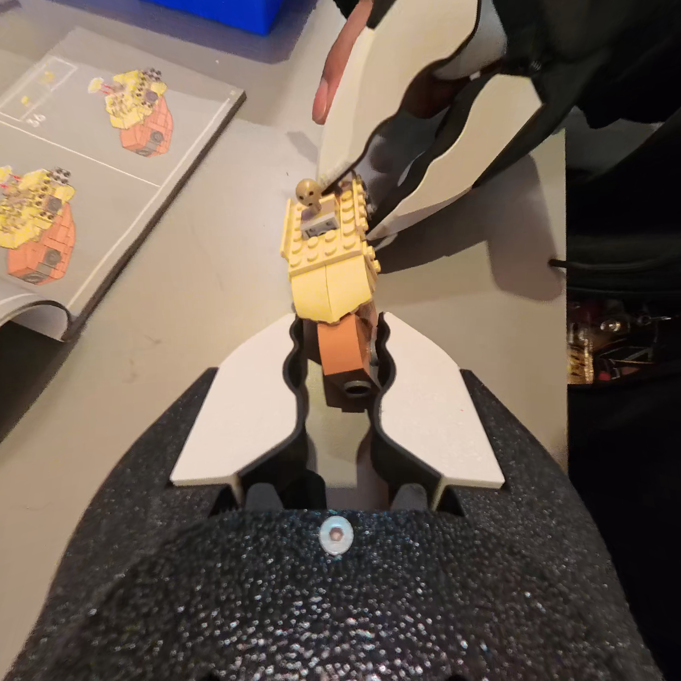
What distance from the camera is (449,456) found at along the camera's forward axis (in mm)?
66

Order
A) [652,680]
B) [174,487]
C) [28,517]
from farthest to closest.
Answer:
[28,517] → [174,487] → [652,680]

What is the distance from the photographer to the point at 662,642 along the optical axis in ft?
0.419

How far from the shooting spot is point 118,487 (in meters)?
0.060

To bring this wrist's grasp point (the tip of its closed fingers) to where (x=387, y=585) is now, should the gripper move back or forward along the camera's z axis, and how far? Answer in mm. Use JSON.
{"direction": "back", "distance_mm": 99}

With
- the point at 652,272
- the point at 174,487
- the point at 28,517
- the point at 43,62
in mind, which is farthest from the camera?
the point at 43,62

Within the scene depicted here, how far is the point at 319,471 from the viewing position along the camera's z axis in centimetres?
13.9

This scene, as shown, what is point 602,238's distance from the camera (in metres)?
0.193

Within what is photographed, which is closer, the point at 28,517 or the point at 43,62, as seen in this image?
the point at 28,517

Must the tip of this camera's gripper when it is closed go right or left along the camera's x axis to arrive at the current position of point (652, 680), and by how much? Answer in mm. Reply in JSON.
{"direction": "right", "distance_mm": 43}

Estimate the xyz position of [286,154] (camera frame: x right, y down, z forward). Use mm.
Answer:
(-36, -123, 190)

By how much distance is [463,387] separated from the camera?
8.6 centimetres

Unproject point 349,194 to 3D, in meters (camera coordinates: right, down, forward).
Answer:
(0.004, -0.066, 0.130)

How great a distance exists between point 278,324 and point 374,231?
6.9 centimetres

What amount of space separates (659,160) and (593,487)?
20.5cm

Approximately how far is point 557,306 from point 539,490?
157 mm

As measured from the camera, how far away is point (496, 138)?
12.8cm

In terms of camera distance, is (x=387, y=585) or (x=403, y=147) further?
(x=403, y=147)

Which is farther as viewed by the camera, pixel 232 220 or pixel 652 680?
pixel 232 220

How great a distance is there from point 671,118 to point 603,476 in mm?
231

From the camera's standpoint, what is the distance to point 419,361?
0.096 m

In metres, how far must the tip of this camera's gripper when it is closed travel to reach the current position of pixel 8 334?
0.166

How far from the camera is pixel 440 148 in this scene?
13.1 cm

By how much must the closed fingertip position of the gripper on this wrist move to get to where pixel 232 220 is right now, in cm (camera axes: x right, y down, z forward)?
(-6.5, -6.2, 3.0)

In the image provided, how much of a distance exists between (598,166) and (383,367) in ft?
1.393

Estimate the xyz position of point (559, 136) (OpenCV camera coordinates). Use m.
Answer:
(0.167, -0.156, 0.218)

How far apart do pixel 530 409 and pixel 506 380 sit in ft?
0.063
